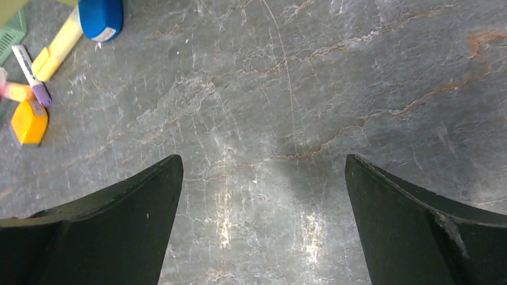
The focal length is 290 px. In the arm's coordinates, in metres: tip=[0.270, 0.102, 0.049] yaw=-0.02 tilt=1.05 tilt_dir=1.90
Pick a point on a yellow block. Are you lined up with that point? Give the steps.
Yellow block: at (30, 119)
Where the gripper would land if it went straight down: (296, 157)
Gap right in the image: about -0.340 m
Gap up in the image: about 0.038 m
Image right, in the arm's axes = (cos(yaw), sin(yaw)) = (cos(-0.02), sin(-0.02)) = (1.000, -0.020)
Image up, in the arm's axes = (-sin(yaw), cos(yaw)) = (0.020, 1.000)
Move = gap right * image right + gap up * image up = -0.340 * (1.000, -0.020) + 0.038 * (0.020, 1.000) = (-0.339, 0.045) m
New position = tip + move = (0.270, 0.102) + (-0.339, 0.045) = (-0.069, 0.147) m
Distance to move = sqrt((-0.339)^2 + 0.045^2) = 0.342 m
Lined up (within 0.02 m)? 0.342 >= 0.02, so no
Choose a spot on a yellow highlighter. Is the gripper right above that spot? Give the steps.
Yellow highlighter: at (49, 60)
Where the gripper would land if it went straight down: (296, 157)
Gap right in the image: about -0.305 m
Gap up in the image: about 0.106 m
Image right, in the arm's axes = (cos(yaw), sin(yaw)) = (cos(-0.02), sin(-0.02)) = (1.000, -0.020)
Image up, in the arm's axes = (-sin(yaw), cos(yaw)) = (0.020, 1.000)
Move = gap right * image right + gap up * image up = -0.305 * (1.000, -0.020) + 0.106 * (0.020, 1.000) = (-0.303, 0.112) m
New position = tip + move = (0.270, 0.102) + (-0.303, 0.112) = (-0.033, 0.214) m
Distance to move = sqrt((-0.303)^2 + 0.112^2) = 0.323 m
Lined up (within 0.02 m)? 0.323 >= 0.02, so no
